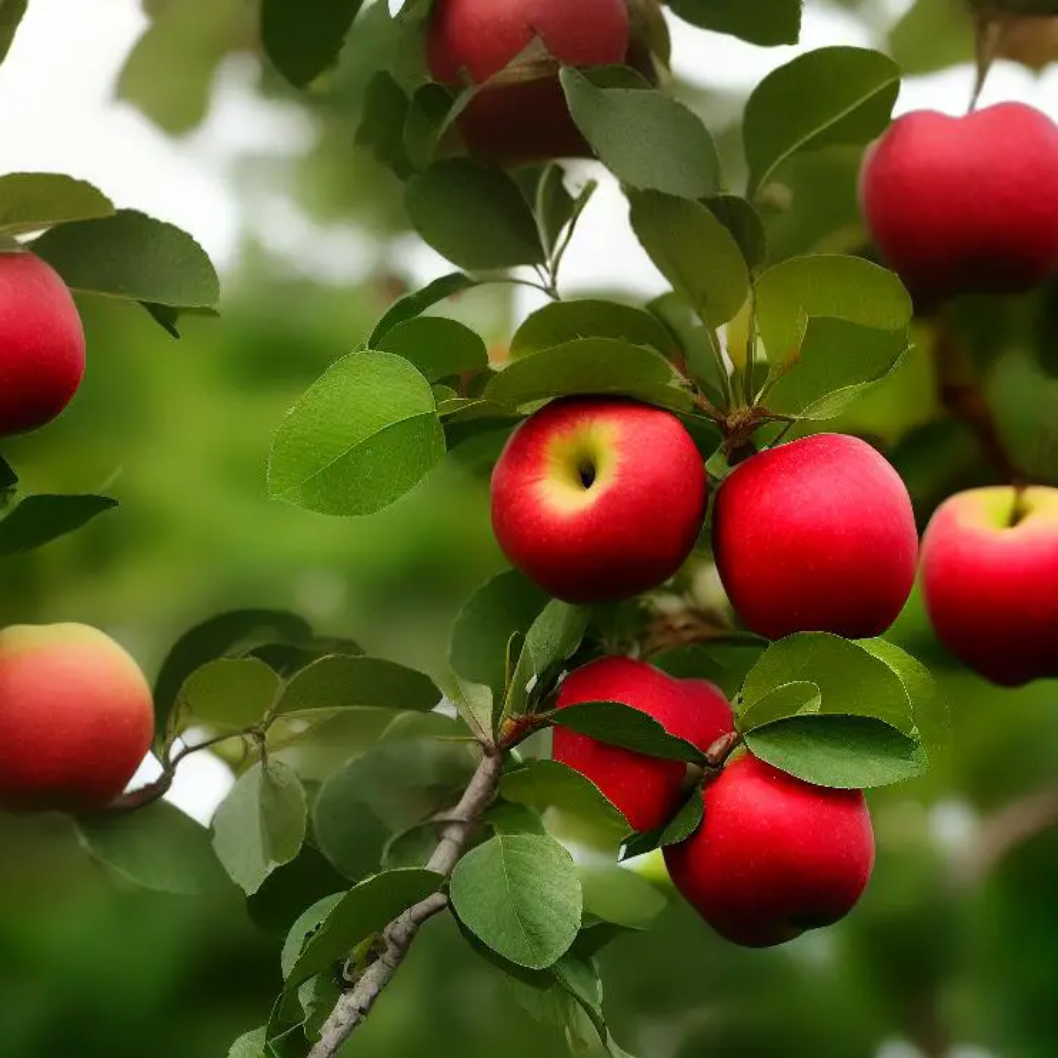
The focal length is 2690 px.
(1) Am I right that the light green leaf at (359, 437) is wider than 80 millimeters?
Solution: no
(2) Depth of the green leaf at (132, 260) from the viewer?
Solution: 926 millimeters
